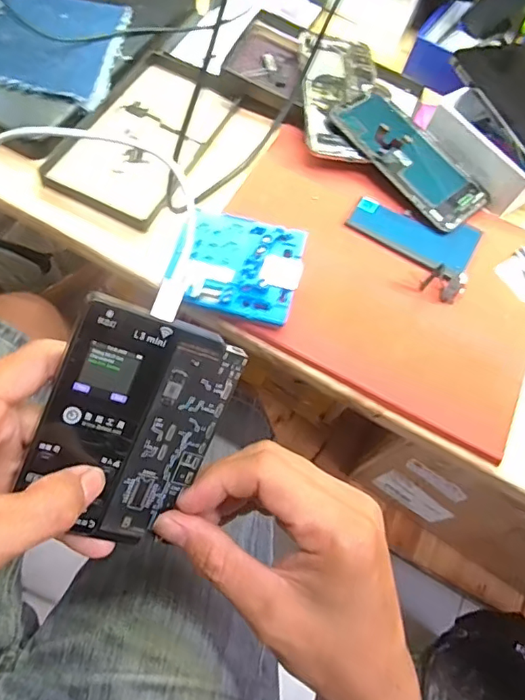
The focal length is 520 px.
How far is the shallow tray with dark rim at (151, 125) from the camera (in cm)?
45.3
